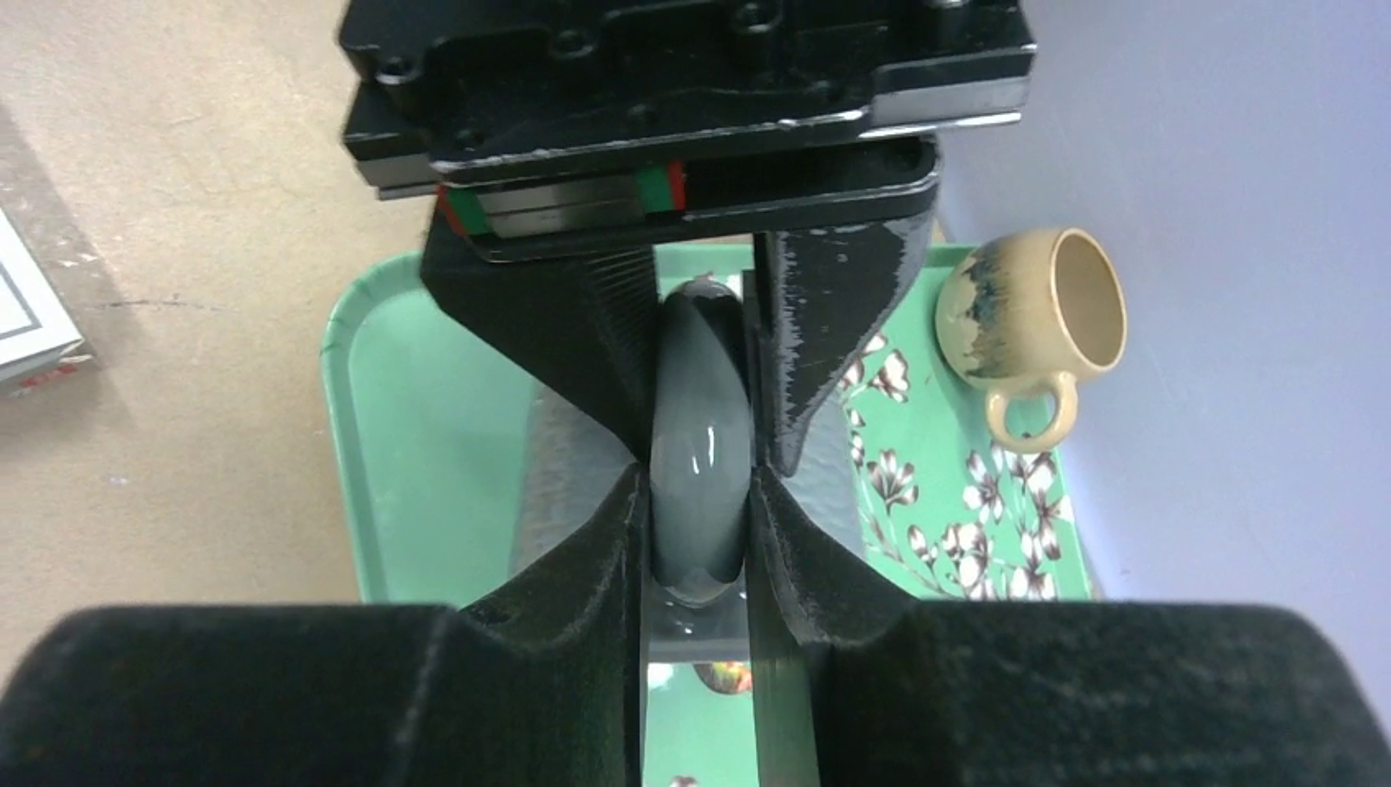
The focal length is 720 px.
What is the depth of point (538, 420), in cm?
17.7
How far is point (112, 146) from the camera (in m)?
0.236
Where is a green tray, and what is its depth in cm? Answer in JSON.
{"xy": [963, 504], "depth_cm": 45.3}
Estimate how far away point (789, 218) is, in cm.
9.0
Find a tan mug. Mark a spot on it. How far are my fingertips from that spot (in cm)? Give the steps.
Where the fingertips would meet: at (701, 478), depth ≈ 15.0 cm
Tan mug: at (1030, 302), depth ≈ 39.1 cm
Forward = object depth - fingertip depth = 39.1 - 15.0 = 24.1 cm
Right of the fingertips ≈ 17.9 cm
Down from the fingertips ≈ -7.2 cm
Distance = √(forward² + right² + down²) = √(24.1² + 17.9² + (-7.2)²) = 30.9 cm
